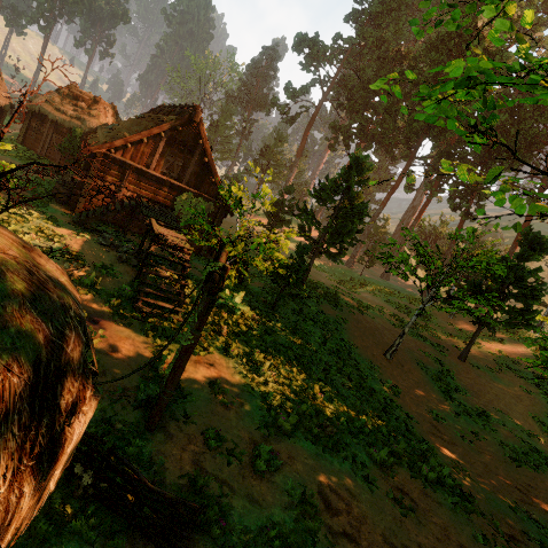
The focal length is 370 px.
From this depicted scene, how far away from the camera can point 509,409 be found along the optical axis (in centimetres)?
2010

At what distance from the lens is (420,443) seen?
13546mm

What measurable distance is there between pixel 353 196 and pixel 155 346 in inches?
646

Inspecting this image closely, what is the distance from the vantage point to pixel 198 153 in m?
20.9

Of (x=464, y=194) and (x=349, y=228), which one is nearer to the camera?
(x=349, y=228)

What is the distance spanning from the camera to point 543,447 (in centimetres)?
1722

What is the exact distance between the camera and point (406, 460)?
11.7 metres

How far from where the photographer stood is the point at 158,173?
20457 millimetres

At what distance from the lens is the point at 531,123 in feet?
113

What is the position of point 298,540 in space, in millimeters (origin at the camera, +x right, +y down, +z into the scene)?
(413, 4999, 7276)

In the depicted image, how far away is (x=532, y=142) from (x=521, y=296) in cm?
2158

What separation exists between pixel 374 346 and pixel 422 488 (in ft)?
29.9

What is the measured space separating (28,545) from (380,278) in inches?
1669

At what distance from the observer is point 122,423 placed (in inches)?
298

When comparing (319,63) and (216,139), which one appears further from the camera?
(216,139)

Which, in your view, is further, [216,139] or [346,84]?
[216,139]

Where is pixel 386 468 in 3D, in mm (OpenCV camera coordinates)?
(3047, 5345, 10826)

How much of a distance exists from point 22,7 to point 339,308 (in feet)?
316

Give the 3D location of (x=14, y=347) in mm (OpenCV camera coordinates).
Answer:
(-1152, 326, 1538)

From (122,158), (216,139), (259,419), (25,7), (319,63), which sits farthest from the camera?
(25,7)

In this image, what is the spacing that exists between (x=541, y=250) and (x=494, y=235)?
5047cm

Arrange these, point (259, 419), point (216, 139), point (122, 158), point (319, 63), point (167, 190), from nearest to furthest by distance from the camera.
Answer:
point (259, 419), point (122, 158), point (167, 190), point (319, 63), point (216, 139)

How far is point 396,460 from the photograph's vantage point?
11.4m
